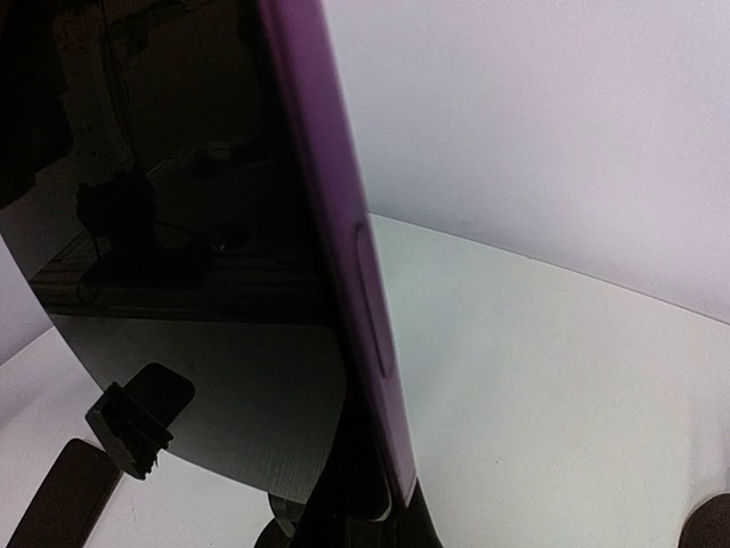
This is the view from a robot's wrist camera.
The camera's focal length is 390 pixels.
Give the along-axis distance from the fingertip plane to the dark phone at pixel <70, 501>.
64 millimeters
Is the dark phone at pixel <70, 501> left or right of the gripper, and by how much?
241 millimeters to the left
